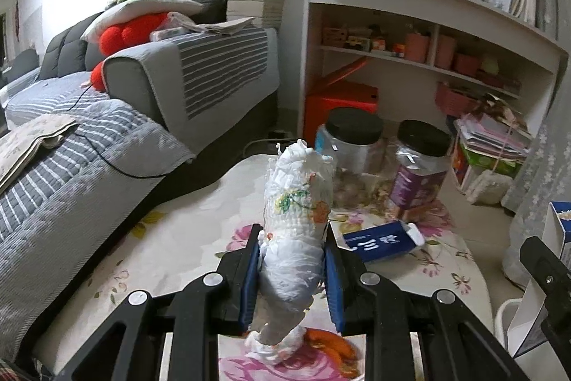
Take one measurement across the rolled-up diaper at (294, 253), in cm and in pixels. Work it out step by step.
Actual span: about 2.6 cm
Opposite edges: (259, 248), (323, 257)
Apparent span = sqrt((323 - 259)^2 + (257 - 248)^2) = 65 px
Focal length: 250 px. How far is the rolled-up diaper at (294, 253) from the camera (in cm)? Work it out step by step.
Depth = focal length * actual span / apparent span = 250 * 2.6 / 65 = 10.0 cm
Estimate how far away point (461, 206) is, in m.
0.82
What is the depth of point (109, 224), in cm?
32.8
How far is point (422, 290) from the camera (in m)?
0.30
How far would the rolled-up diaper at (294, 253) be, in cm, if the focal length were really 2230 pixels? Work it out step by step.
Depth = focal length * actual span / apparent span = 2230 * 2.6 / 65 = 89.2 cm
